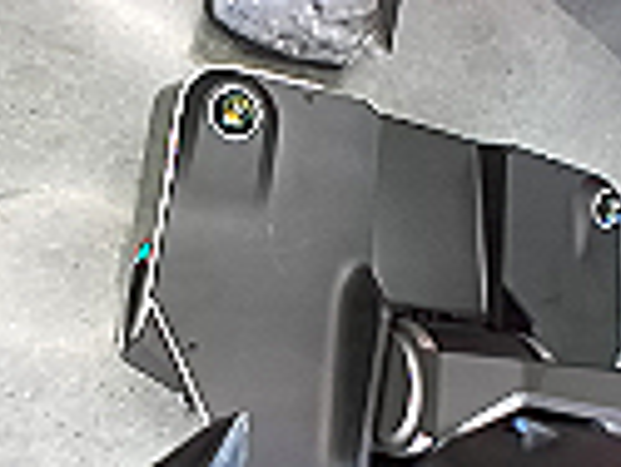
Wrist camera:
**Question:** The dark plate at (290, 235) nearer to the lens than the spot at pixel (539, 141)?
**Answer:** yes

**Question:** So how far away from us is the spot at pixel (245, 355) in this picture (millimetres)?
**Answer:** 439 mm

**Question:** I'd like the distance from the camera to the spot at pixel (12, 42). Report lengths in millimetres.
**Answer:** 645 mm

